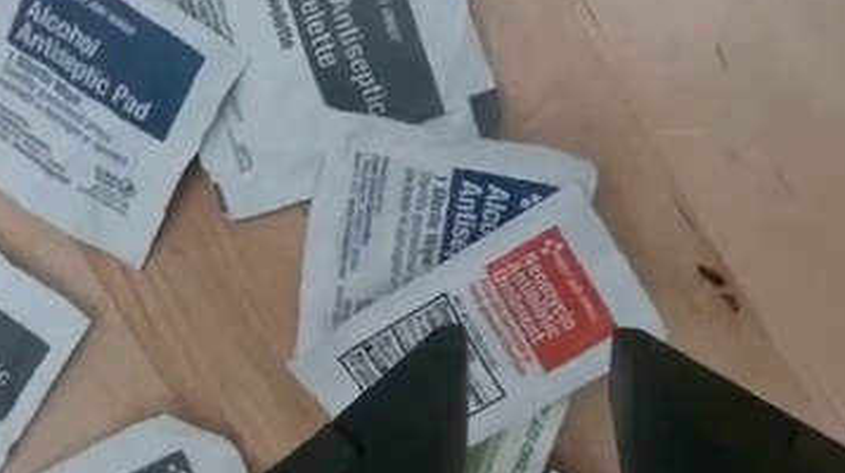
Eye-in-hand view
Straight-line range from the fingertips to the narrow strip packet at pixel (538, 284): 29 mm.
